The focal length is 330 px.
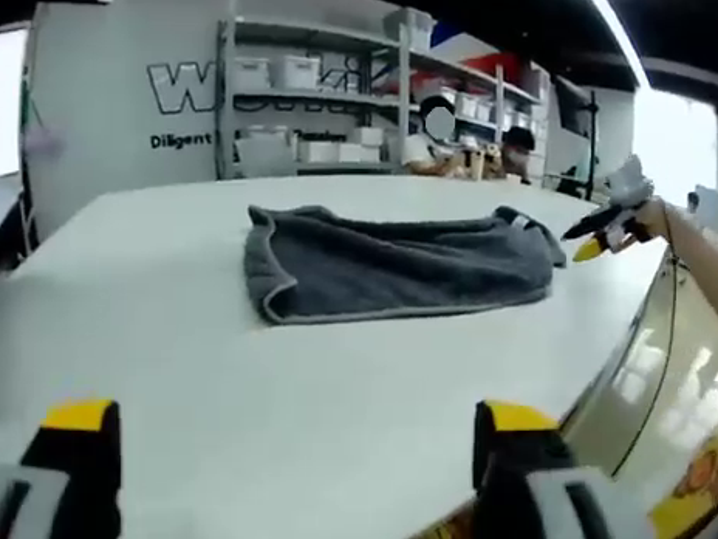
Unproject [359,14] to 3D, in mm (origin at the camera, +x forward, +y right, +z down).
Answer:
(2788, 118, -2790)

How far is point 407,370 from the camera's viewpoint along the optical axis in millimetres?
247

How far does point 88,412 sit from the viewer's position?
0.073 meters

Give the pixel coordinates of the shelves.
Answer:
(319, 96)

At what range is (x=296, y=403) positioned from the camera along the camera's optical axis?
0.205m

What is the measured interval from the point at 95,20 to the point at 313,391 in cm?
314.3

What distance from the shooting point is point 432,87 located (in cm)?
347.6

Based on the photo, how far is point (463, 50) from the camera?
3.711 metres

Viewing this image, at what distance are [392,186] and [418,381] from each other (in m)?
0.983

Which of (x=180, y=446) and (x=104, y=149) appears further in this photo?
(x=104, y=149)

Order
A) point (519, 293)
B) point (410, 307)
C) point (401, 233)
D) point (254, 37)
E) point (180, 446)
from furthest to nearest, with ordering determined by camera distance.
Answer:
point (254, 37), point (401, 233), point (519, 293), point (410, 307), point (180, 446)

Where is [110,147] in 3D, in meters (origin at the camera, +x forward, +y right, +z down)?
(1.933, -1.984, -0.993)

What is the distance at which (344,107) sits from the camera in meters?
3.058

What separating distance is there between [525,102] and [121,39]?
5.417 m

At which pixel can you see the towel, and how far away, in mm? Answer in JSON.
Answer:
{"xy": [398, 262], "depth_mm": 398}

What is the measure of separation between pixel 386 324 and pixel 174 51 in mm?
2940

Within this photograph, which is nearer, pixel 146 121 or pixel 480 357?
pixel 480 357

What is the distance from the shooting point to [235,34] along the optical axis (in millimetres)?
1997

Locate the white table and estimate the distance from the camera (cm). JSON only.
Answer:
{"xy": [211, 395], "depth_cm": 19.7}

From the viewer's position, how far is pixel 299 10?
7.945 feet
